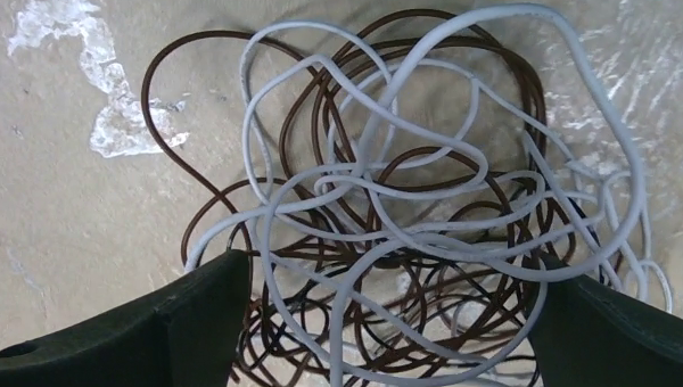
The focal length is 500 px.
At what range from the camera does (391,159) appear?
158 mm

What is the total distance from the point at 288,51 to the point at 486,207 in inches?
3.08

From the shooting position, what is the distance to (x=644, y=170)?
14.7 centimetres

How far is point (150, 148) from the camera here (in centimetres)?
17.0

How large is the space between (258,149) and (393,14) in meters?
0.060

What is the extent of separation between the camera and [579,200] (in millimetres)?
155

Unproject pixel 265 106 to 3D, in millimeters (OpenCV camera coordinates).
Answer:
(-23, -27, 159)

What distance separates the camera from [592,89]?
0.141m

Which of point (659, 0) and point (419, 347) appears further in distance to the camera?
point (419, 347)

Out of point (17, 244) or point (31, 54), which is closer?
point (31, 54)

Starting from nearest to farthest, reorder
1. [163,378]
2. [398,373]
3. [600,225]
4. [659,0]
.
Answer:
1. [163,378]
2. [659,0]
3. [600,225]
4. [398,373]

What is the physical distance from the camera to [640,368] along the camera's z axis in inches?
2.96

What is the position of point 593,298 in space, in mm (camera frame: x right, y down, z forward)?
(52, 22, 97)

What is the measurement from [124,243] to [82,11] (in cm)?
7.9

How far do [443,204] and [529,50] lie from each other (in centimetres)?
5.4

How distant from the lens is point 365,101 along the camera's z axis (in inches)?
5.58

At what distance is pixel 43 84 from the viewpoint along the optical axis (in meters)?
0.166

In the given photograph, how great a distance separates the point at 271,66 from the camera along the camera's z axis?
0.153m

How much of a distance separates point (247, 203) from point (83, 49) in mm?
68

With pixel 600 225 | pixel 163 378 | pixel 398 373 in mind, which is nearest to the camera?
pixel 163 378

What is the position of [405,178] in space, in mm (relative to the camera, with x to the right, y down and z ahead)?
(21, -5, 160)

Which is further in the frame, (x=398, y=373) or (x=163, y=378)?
(x=398, y=373)

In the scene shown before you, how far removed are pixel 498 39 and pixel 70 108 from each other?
13.6 centimetres
